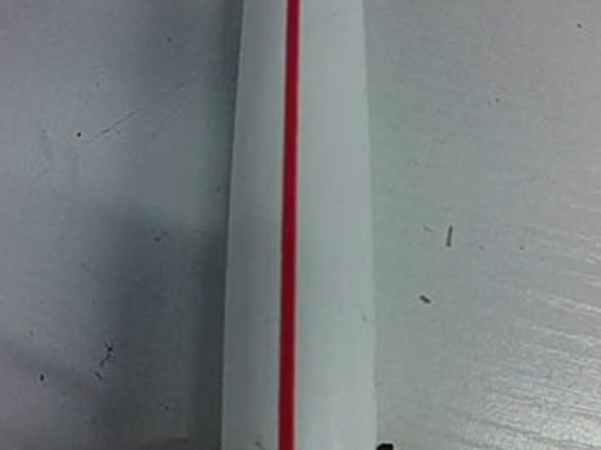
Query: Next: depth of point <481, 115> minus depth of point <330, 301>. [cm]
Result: Point <481, 115> is 2.0 centimeters farther back.
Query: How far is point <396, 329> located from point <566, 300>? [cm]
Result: About 3.3 centimeters, straight-line.
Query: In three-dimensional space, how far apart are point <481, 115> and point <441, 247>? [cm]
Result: The distance is about 3.0 centimeters.
